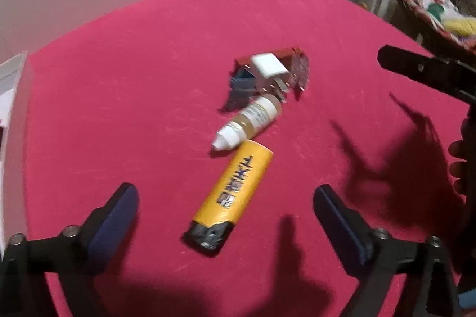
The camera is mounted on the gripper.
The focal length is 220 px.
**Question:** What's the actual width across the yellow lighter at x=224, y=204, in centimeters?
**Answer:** Something like 2.3 centimeters.

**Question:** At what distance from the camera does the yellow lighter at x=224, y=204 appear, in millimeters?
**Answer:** It's about 126 millimeters away.

